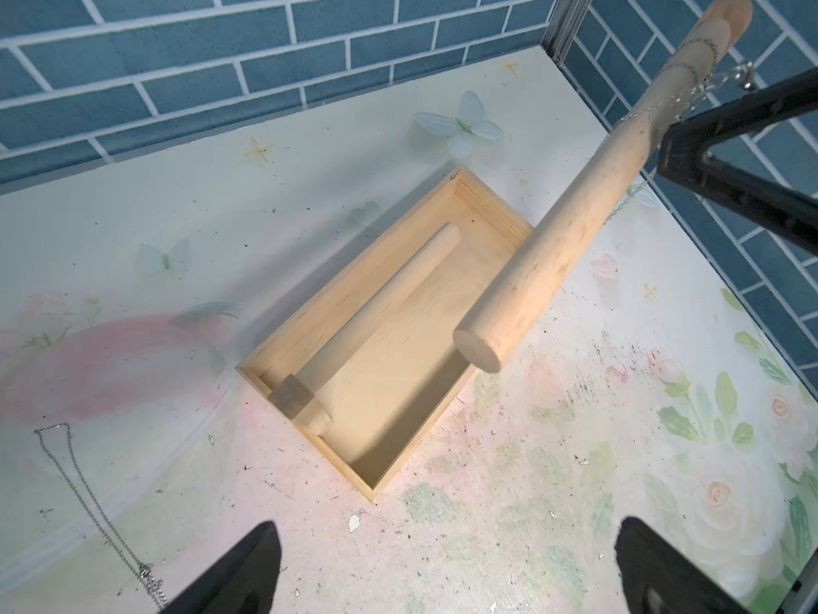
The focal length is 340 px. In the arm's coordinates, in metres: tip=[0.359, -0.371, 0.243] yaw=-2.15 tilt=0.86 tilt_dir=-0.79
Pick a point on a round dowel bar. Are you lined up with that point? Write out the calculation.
Round dowel bar: pixel (570, 224)
Going straight down, the gripper lands at: (388, 486)
Error right in the image ~ 0.036 m
Error up in the image ~ 0.083 m
Image right, in the arm's axes = (cos(yaw), sin(yaw)) = (cos(-2.15), sin(-2.15)) = (-0.547, -0.837)
Image up, in the arm's axes = (-sin(yaw), cos(yaw)) = (0.837, -0.547)
Move = error right * image right + error up * image up = 0.036 * (-0.547, -0.837) + 0.083 * (0.837, -0.547) = (0.050, -0.076) m
New position = tip + move = (0.359, -0.371) + (0.050, -0.076) = (0.409, -0.447) m
Distance to move = sqrt(0.050**2 + (-0.076)**2) = 0.091 m
Lined up (within 0.02 m)? 0.091 >= 0.02, so no
